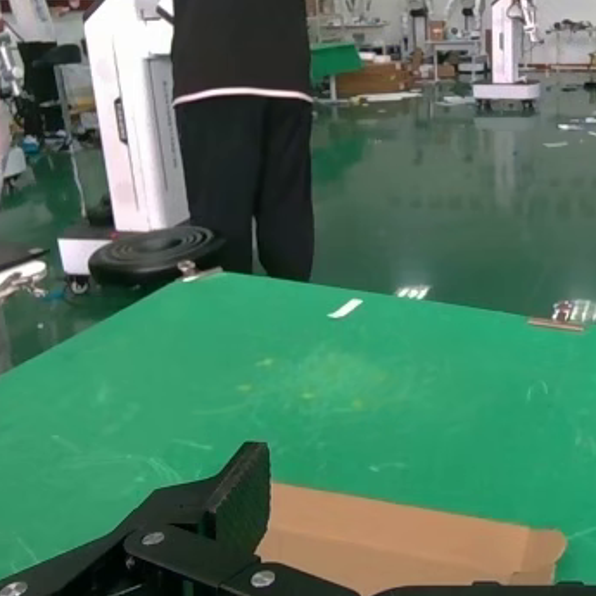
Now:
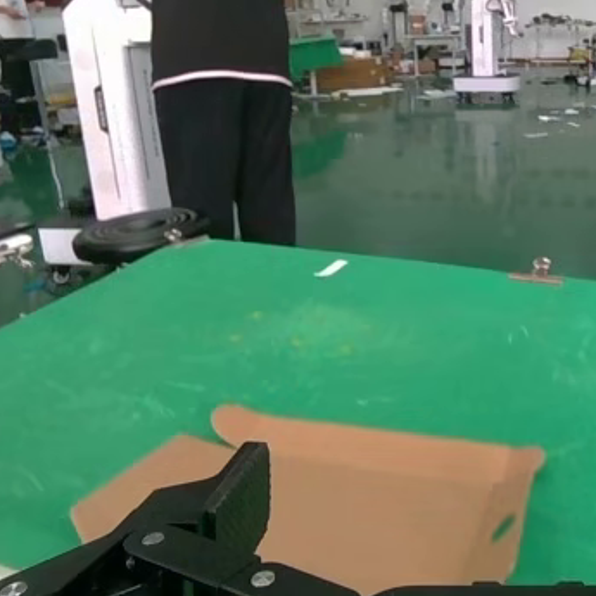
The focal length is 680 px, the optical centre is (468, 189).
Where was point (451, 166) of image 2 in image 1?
[470, 176]
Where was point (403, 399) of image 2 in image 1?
[417, 466]
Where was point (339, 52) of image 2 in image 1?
[359, 57]
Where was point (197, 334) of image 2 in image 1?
[207, 382]
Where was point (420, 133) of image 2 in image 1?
[439, 140]
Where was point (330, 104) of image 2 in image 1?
[350, 109]
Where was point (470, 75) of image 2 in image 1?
[490, 81]
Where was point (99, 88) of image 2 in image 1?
[119, 100]
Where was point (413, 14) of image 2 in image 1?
[434, 19]
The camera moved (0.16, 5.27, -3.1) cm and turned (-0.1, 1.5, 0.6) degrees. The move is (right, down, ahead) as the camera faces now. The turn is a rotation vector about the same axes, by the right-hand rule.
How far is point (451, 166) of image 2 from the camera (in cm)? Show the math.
In image 1: (470, 176)
Lens distortion: small
Without the rotation = (470, 176) rotated by (0.1, -1.5, -0.6) degrees = (452, 175)
Parallax in y = 175 - 166 = 9 px, too small to triangulate
Estimated depth ~ 404.4 cm
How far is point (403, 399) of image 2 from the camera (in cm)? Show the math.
In image 1: (417, 466)
Lens distortion: small
Without the rotation = (417, 466) rotated by (0.1, -1.5, -0.6) degrees = (402, 466)
Parallax in y = 466 - 399 = 67 px
Pixels from centre = 466 - 189 = 277 px
Depth = (focal length * move down - pixels from centre * move ahead) / parallax = (680 * 5.27 - 277 * (-3.1)) / 67 = (3583.6 - (-858.7)) / 67 = 4442.3 / 67 = 66.3 cm
